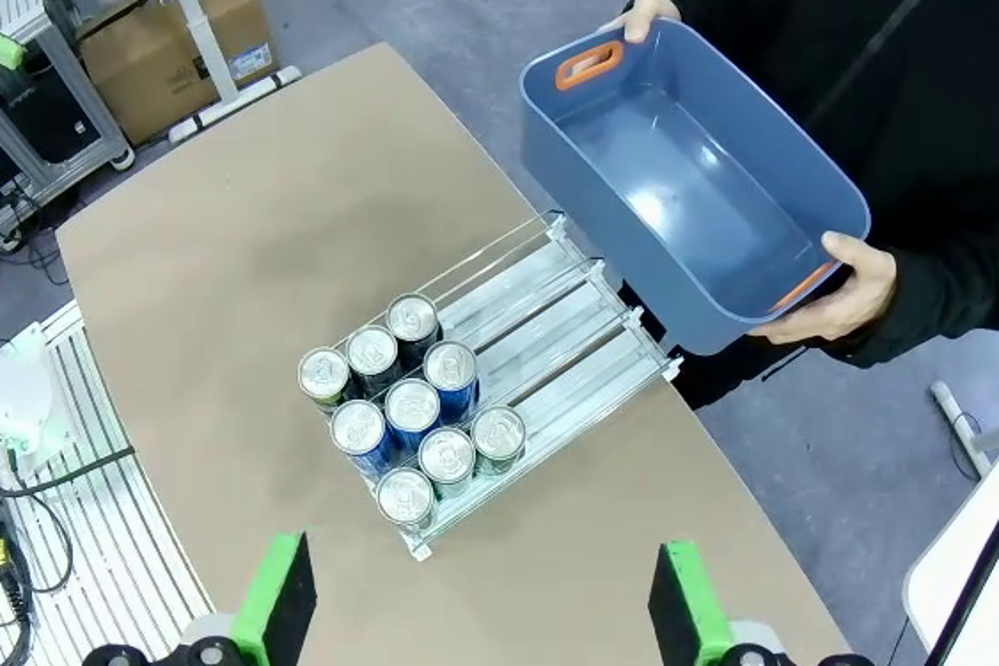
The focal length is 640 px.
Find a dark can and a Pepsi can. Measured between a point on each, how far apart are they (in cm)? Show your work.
Dark can: at (451, 363), depth ≈ 60.6 cm
Pepsi can: at (412, 398), depth ≈ 59.1 cm
Difference across the image ≈ 4.9 cm
Depth difference = 60.6 − 59.1 = 1.5 cm
Distance = √(difference across the image² + depth difference²) = √(4.9² + 1.5²) = 5.1 cm
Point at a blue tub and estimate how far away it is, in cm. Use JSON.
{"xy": [684, 173], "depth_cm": 55.4}
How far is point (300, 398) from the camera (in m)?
0.739
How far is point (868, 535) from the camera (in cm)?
159.6
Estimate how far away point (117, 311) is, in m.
0.769
